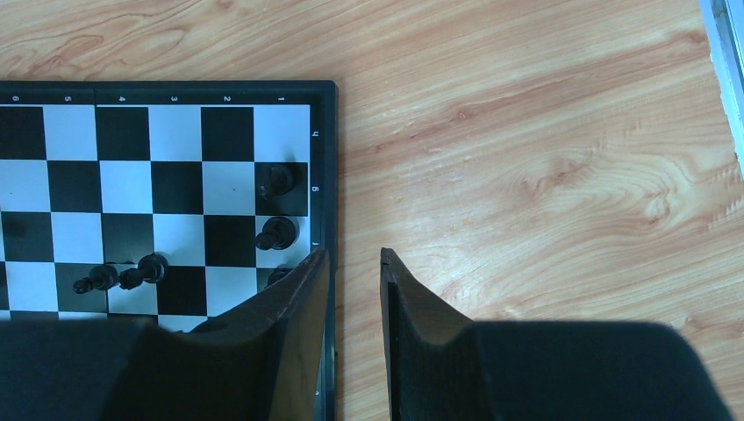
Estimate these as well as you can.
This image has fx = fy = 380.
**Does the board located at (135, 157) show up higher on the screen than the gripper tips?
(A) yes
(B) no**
A

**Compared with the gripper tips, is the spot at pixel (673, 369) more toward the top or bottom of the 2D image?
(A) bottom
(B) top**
A

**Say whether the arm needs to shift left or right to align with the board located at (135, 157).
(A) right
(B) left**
B

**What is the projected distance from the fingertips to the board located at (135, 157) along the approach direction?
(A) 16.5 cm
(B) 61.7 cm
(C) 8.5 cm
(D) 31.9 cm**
C

